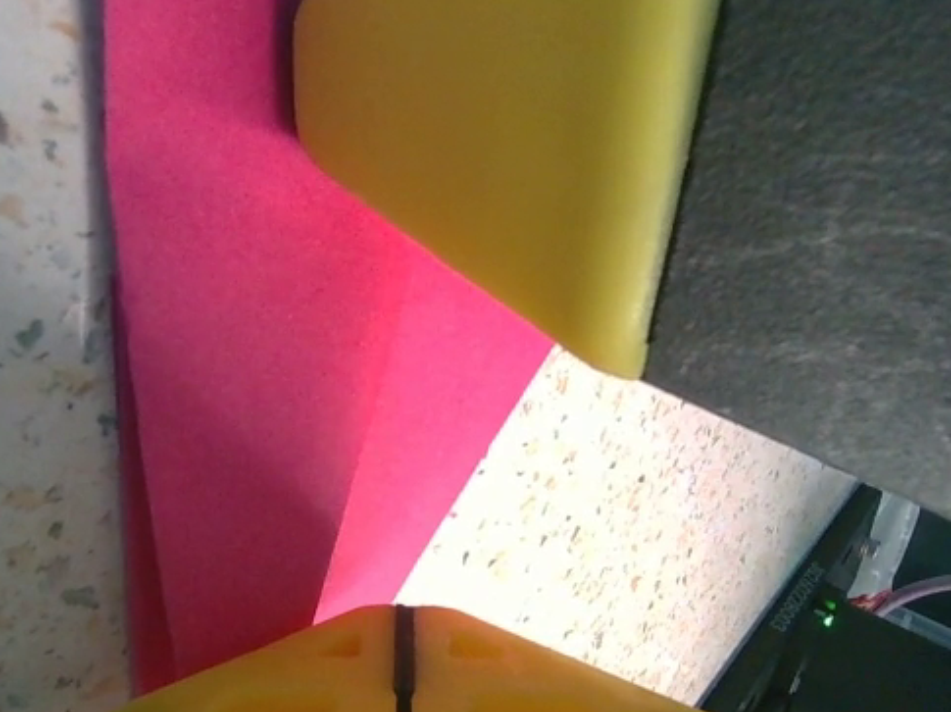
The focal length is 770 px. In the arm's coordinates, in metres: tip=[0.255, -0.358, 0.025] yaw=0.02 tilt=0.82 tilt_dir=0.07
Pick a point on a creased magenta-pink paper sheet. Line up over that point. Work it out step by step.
Creased magenta-pink paper sheet: pixel (326, 383)
Where the gripper would land: (332, 593)
Offset right in the picture ≈ 0.000 m
Offset up in the picture ≈ 0.031 m
Picture right, in the arm's axes = (cos(yaw), sin(yaw)) = (cos(0.02), sin(0.02)) = (1.000, 0.020)
Picture up, in the arm's axes = (-sin(yaw), cos(yaw)) = (-0.020, 1.000)
Move = offset right × picture right + offset up × picture up = 0.000 × (1.000, 0.020) + 0.031 × (-0.020, 1.000) = (-0.001, 0.031) m
Goal = tip + move = (0.255, -0.358) + (-0.001, 0.031) = (0.254, -0.327) m
Distance to move = √((-0.001)² + 0.031²) = 0.031 m
Lined up before moving (within 0.02 m)? 0.031 ≥ 0.02, so no
